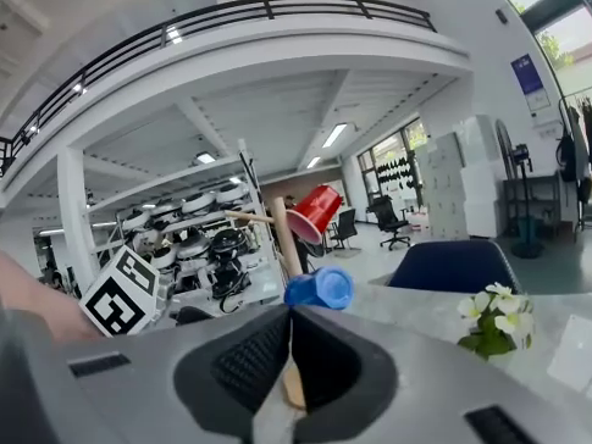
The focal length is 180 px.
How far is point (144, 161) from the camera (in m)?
2.83
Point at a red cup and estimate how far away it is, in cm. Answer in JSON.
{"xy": [310, 217], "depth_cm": 24.8}
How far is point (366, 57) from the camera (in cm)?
149.4
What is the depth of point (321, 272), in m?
0.19
